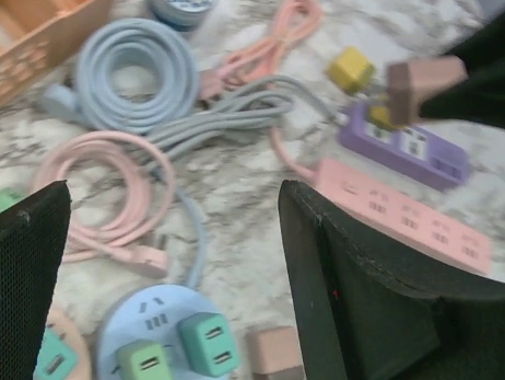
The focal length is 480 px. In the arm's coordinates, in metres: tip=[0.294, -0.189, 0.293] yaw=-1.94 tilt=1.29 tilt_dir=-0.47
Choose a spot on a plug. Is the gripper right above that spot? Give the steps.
Plug: at (208, 338)
Where the gripper would land: (68, 277)
Offset right in the image ≈ 0.095 m
Offset up in the image ≈ -0.046 m
Image right, in the arm's axes = (cos(yaw), sin(yaw)) = (cos(-1.94), sin(-1.94)) = (-0.361, -0.933)
Image up, in the arm's axes = (-sin(yaw), cos(yaw)) = (0.933, -0.361)
Move = offset right × image right + offset up × image up = 0.095 × (-0.361, -0.933) + (-0.046) × (0.933, -0.361) = (-0.077, -0.072) m
Goal = tip + move = (0.294, -0.189) + (-0.077, -0.072) = (0.217, -0.261) m
Distance to move = √((-0.077)² + (-0.072)²) = 0.105 m
Lined up (within 0.02 m)? 0.105 ≥ 0.02, so no
